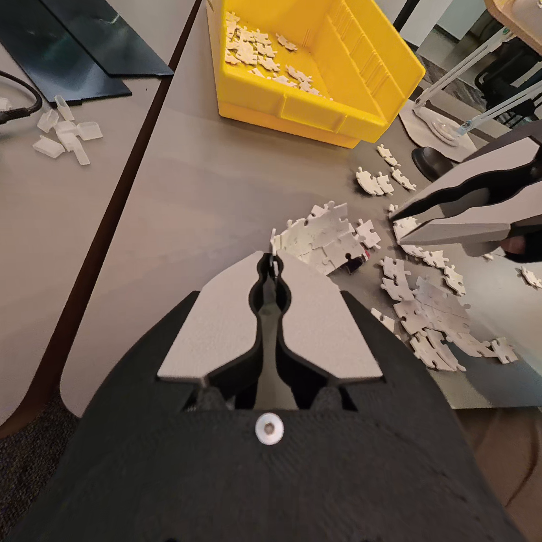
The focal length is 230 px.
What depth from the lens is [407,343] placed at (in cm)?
20.9

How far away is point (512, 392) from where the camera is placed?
229 millimetres

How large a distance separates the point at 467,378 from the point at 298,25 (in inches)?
22.17

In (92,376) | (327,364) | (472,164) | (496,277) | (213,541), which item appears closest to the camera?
(213,541)

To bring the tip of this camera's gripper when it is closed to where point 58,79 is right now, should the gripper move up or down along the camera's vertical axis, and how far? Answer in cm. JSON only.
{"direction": "up", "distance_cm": 16.6}

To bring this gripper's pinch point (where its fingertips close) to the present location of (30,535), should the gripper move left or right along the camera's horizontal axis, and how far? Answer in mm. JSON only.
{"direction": "left", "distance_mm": 41}

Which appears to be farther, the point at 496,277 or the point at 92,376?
the point at 496,277

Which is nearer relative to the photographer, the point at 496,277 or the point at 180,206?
the point at 180,206

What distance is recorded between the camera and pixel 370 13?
30.2 cm

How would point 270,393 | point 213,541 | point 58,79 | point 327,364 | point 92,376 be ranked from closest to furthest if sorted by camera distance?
point 213,541
point 327,364
point 92,376
point 270,393
point 58,79

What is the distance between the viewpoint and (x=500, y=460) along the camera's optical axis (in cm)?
24.6

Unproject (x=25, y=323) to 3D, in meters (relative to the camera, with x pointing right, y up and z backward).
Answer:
(-0.142, -0.031, -0.132)

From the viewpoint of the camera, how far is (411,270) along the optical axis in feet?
0.84

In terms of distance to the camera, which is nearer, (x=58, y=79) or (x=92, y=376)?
(x=92, y=376)

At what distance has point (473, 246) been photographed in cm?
18.9

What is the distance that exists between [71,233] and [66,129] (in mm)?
99

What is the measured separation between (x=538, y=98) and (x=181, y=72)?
13.738 feet

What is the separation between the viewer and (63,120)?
199mm

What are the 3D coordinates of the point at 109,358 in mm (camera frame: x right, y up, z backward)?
(-92, -50, -130)

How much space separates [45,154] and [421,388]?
27.5cm

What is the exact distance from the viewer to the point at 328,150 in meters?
0.30

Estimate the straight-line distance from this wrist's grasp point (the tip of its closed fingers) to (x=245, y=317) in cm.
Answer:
6.8

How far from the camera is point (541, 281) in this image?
348 millimetres

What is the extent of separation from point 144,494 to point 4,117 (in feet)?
0.86

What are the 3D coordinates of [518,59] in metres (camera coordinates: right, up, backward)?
(2.151, 1.842, -1.977)

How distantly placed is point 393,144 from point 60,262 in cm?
45.8

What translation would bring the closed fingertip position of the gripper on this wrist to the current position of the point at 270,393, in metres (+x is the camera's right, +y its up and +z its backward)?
(-0.001, -0.092, -0.009)
